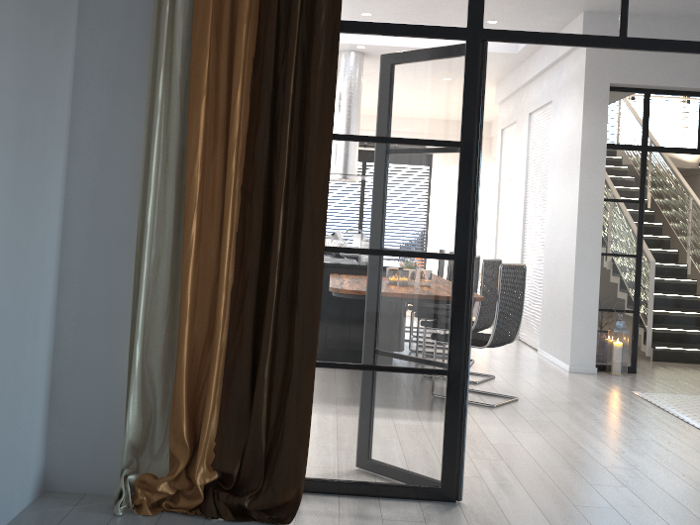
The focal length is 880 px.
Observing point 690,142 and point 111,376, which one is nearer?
point 111,376

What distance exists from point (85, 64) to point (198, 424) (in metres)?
1.62

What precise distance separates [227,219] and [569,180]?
5603mm

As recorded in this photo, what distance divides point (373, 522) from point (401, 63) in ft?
6.55

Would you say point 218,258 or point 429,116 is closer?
point 218,258

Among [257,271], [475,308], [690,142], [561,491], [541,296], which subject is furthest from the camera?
[475,308]

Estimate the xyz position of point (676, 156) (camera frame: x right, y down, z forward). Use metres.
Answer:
(5.17, -1.69, 13.96)

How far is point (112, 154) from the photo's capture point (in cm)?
375

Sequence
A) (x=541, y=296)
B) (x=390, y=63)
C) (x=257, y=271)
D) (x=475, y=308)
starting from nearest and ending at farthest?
1. (x=257, y=271)
2. (x=390, y=63)
3. (x=541, y=296)
4. (x=475, y=308)

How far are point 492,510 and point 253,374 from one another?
1.23 metres

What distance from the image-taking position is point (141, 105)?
12.3 ft

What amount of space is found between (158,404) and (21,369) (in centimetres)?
60

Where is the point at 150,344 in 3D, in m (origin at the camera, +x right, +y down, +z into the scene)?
(-0.84, 0.34, 3.71)

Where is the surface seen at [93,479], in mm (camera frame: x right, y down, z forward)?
(-1098, 927, 3804)

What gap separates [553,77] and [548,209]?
55.6 inches

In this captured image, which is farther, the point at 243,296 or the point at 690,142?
the point at 690,142

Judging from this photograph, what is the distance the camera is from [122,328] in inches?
149

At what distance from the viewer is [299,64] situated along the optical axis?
144 inches

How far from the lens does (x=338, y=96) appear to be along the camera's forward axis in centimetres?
397

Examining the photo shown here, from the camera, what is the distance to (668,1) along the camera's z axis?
3.99 meters

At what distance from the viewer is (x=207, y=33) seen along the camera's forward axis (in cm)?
364

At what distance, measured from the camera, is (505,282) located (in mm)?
6375

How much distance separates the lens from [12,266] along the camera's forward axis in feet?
10.5
